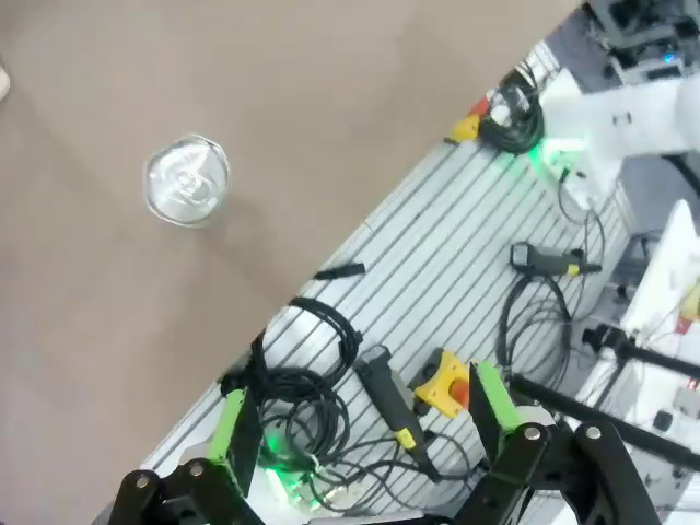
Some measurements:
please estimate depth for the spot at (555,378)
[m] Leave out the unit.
0.717
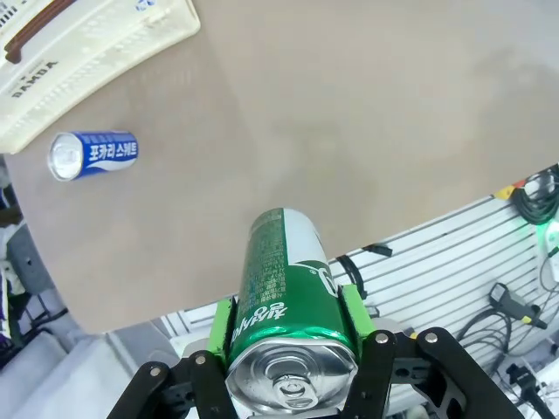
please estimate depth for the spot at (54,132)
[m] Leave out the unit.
0.394
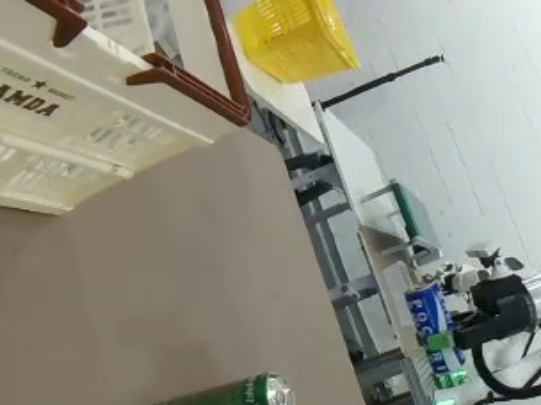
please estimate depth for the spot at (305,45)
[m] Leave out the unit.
1.421
